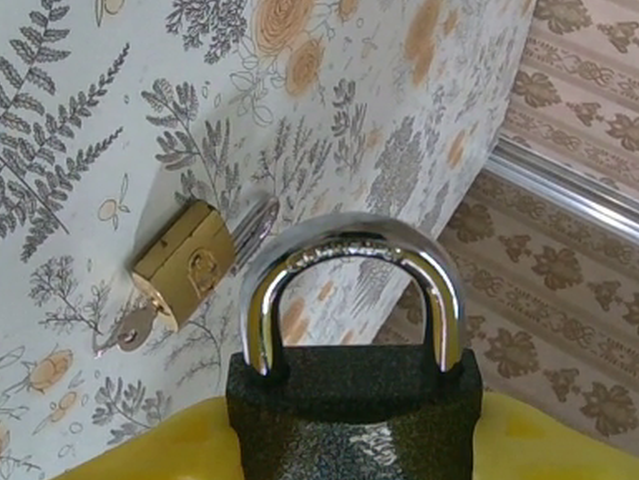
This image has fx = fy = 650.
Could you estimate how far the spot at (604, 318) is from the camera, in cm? Approximately 85.7 cm
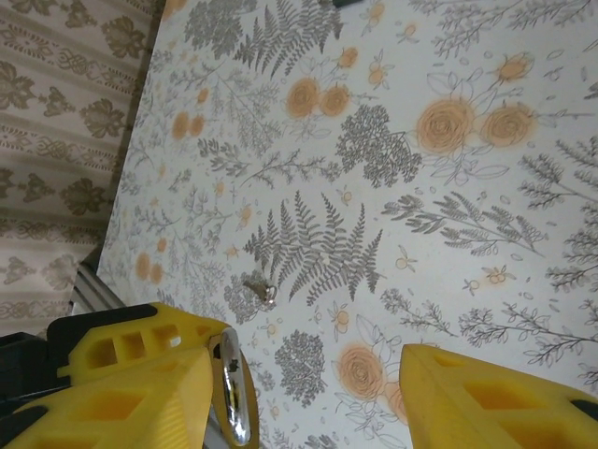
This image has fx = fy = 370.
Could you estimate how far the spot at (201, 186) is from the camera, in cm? Approximately 44.6 cm
